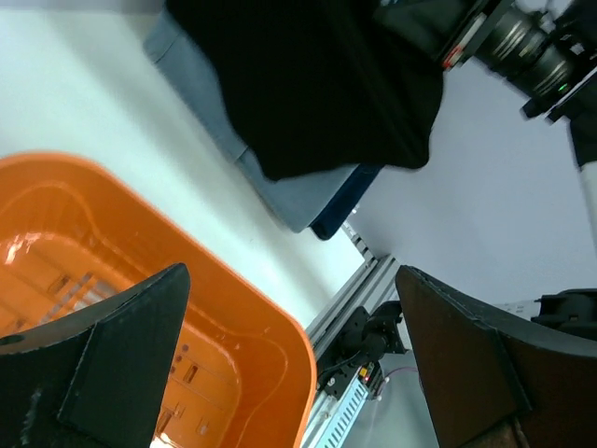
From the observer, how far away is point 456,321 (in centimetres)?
9.6

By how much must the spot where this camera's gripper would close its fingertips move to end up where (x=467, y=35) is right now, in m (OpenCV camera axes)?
(0.162, -0.203, 0.194)

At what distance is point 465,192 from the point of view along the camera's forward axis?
0.746 meters

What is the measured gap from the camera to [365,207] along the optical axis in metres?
0.880

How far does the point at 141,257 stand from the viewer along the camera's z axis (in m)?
0.445

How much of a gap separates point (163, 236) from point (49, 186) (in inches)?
4.82

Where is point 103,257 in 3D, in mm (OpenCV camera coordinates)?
(-251, 38, 461)

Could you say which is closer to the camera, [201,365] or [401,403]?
[201,365]

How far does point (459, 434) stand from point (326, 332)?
605 millimetres

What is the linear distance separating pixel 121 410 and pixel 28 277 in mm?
417

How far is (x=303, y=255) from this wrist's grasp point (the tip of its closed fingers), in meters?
0.585

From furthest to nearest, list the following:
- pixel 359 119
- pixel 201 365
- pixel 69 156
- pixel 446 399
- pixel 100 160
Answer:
pixel 100 160 > pixel 201 365 > pixel 359 119 > pixel 69 156 > pixel 446 399

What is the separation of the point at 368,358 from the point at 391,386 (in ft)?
0.466

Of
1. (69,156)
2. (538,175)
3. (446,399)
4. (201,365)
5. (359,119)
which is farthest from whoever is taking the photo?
(538,175)

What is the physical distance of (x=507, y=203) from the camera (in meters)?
0.713

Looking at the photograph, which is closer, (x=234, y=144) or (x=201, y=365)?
(x=201, y=365)

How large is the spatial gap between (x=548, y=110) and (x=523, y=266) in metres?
0.477

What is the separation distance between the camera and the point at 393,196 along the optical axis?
0.831 meters

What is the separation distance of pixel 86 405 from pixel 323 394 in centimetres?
59.3

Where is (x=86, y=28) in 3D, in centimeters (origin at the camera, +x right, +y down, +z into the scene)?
(-38.1, -35.5, 64.2)

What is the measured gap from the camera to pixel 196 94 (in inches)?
27.42

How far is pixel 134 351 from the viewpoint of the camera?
0.323 ft

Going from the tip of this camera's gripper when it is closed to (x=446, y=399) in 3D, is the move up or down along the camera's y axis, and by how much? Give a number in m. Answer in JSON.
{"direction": "down", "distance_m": 0.030}

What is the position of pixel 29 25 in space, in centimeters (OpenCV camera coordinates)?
(-43.1, -32.1, 57.4)

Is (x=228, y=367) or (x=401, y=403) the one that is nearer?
(x=228, y=367)

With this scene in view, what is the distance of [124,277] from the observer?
18.61 inches

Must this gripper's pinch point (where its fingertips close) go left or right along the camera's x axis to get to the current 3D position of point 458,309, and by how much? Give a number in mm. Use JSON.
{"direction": "right", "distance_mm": 44}
